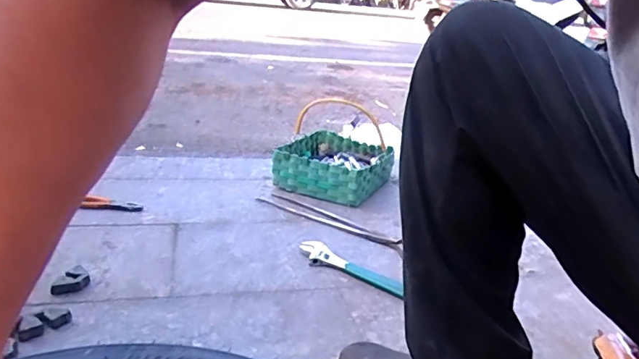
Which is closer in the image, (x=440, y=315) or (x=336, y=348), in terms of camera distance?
(x=440, y=315)

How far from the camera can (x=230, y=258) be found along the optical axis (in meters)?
1.03

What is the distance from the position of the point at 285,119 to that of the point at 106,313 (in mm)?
2116

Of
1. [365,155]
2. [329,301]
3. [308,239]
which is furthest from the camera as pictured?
[365,155]

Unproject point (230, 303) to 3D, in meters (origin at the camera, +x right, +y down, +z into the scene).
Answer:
(-0.154, 0.213, 0.871)

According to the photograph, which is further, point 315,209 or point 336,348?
point 315,209

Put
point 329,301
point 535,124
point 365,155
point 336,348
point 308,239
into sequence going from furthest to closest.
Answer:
1. point 365,155
2. point 308,239
3. point 329,301
4. point 336,348
5. point 535,124

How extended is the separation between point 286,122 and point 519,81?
7.733 feet

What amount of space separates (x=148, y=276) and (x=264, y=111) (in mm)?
2104

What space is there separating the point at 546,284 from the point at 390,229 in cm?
36.8

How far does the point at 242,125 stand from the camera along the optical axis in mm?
2591

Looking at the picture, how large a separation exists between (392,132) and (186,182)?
1.57 meters

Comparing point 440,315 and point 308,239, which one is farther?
point 308,239

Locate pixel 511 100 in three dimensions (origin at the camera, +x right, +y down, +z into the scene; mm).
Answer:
(188, -77, 486)

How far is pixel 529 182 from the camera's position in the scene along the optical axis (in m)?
0.48

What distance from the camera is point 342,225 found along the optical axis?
121.6 cm

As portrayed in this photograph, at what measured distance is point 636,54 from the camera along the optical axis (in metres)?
0.23

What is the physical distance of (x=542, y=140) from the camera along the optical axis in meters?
0.47

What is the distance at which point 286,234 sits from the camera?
3.742 feet

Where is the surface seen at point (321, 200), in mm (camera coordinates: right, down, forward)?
(5, 58, 1375)

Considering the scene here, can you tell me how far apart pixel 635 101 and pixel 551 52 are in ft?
0.81

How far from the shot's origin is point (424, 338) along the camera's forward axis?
0.55 meters

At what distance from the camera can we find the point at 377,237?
1164 millimetres
